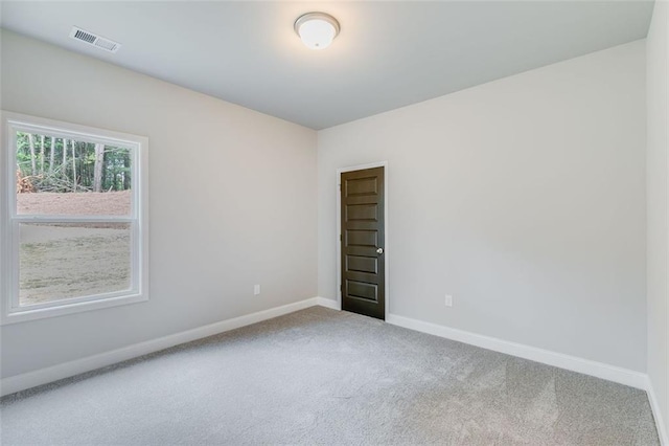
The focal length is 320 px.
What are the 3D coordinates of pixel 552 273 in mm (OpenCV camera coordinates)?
(2023, 471, 2945)

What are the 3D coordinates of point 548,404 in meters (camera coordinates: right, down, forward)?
(1.55, 1.31, 2.30)

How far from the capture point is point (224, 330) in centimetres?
382

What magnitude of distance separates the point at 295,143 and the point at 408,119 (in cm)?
169

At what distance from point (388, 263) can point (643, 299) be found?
2416mm

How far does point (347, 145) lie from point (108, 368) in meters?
3.78

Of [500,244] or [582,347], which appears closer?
[582,347]

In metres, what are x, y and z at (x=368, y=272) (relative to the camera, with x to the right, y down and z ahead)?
(0.47, 0.69, 4.39)

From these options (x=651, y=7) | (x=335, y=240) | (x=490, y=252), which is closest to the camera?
(x=651, y=7)

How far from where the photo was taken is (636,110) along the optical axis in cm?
256

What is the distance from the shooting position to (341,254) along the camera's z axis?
4734mm

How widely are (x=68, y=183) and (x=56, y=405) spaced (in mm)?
1798

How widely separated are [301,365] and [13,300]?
7.75 feet

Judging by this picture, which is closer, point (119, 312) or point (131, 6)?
point (131, 6)

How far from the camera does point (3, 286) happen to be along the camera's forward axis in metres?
2.43

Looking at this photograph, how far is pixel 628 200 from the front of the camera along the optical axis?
8.48ft

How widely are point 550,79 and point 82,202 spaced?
447 cm

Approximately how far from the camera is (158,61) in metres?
2.89

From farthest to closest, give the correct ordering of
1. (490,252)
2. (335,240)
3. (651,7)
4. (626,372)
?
1. (335,240)
2. (490,252)
3. (626,372)
4. (651,7)

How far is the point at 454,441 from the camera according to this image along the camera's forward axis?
6.27 feet

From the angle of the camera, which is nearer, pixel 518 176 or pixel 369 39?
pixel 369 39

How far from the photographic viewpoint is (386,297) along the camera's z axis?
13.7ft

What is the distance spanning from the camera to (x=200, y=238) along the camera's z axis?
3633 mm
